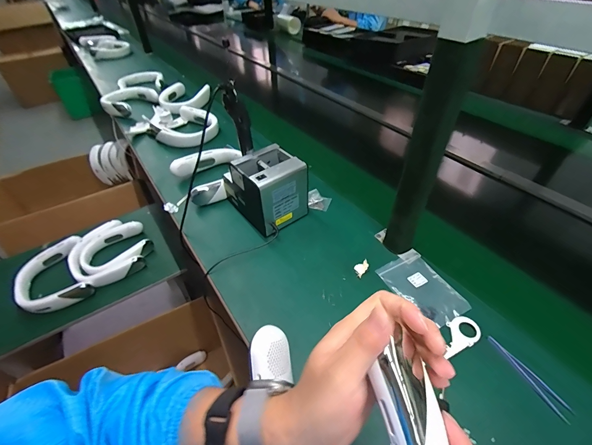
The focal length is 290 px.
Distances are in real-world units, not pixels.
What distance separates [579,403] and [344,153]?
7.721 feet

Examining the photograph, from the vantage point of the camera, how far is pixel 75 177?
1.575 m

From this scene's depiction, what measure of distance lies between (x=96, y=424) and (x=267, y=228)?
1.474 feet

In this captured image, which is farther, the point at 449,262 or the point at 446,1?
the point at 449,262

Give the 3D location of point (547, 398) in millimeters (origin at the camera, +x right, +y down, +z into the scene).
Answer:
(378, 264, 440)

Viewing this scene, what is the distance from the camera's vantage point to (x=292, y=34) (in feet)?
6.929

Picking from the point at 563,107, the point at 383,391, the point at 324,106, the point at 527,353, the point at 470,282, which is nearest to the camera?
the point at 383,391

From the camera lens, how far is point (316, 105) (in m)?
2.376

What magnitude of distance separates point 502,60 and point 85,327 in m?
1.990

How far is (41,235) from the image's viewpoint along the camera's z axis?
52.63 inches

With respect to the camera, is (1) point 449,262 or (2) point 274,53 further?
(2) point 274,53

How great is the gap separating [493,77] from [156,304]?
171.5cm

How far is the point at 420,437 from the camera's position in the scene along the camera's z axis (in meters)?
0.195

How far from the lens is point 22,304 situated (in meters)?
0.812

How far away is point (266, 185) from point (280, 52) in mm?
2259

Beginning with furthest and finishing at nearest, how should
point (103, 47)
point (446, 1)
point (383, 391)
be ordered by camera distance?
1. point (103, 47)
2. point (446, 1)
3. point (383, 391)

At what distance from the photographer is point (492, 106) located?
3.667 feet

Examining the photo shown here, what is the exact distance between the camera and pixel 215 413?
0.817 feet

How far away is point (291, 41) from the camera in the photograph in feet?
7.269

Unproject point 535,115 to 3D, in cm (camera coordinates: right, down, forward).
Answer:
(88.6, -39.7, 108.3)

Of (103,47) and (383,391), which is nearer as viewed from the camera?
(383,391)

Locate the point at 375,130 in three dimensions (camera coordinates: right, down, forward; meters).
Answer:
(0.710, -0.823, 2.615)

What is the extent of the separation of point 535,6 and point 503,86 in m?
1.130
